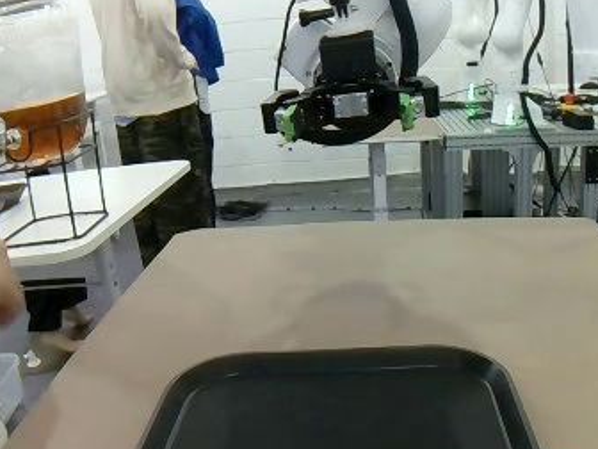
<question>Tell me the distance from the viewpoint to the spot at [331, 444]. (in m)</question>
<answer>0.423 meters</answer>
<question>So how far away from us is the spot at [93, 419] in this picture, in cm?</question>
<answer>47.3 centimeters</answer>
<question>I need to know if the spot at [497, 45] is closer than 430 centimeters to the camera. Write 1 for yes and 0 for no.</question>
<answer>1</answer>
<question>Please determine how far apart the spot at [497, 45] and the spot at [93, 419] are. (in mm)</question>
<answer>2291 millimeters</answer>
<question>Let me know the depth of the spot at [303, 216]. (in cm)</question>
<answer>400.8 centimeters</answer>
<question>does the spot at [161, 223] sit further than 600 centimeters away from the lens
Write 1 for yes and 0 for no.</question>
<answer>0</answer>
